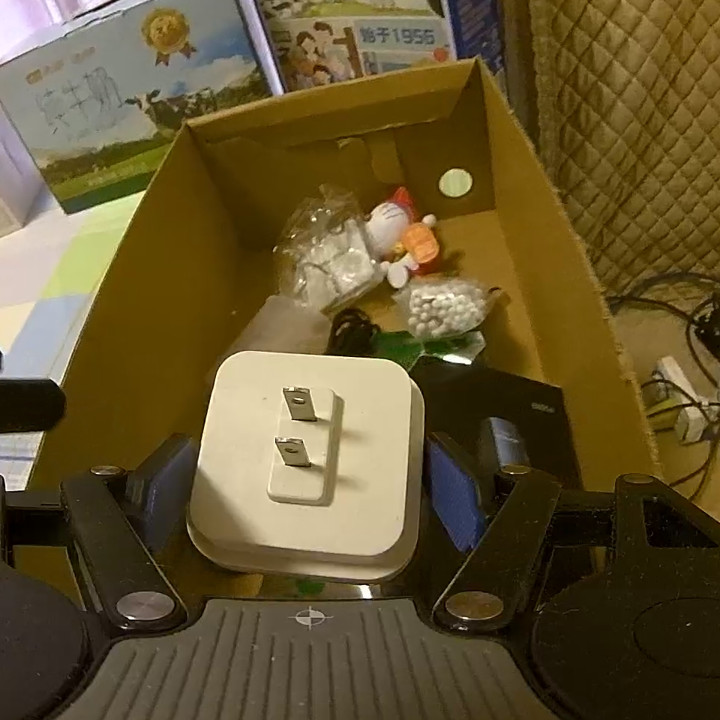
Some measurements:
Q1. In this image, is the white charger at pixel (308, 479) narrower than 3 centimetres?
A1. no

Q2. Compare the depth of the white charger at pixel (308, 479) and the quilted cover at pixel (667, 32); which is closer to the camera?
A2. the white charger

